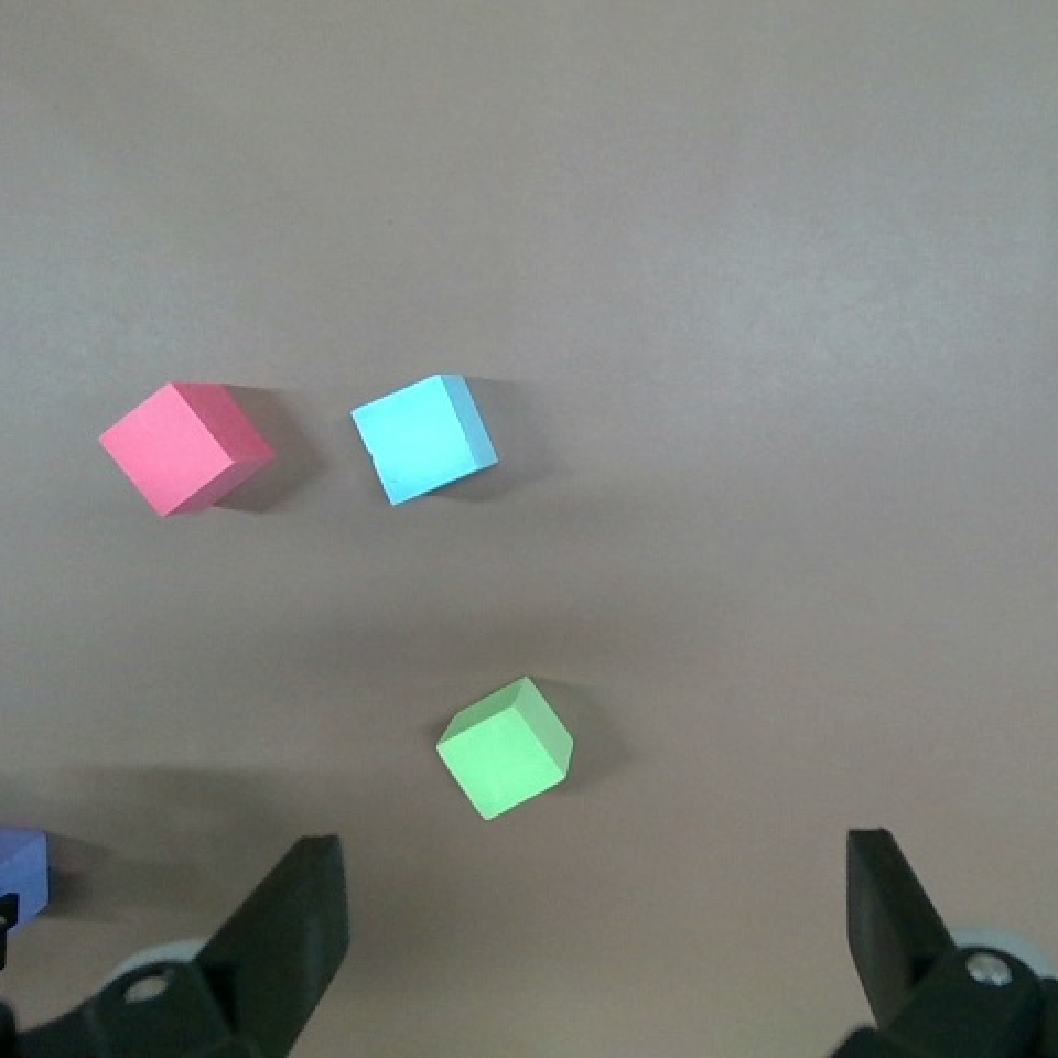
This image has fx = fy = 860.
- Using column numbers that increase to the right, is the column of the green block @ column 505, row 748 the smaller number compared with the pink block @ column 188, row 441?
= no
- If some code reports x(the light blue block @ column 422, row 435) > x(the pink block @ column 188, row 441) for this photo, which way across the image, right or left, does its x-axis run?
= right
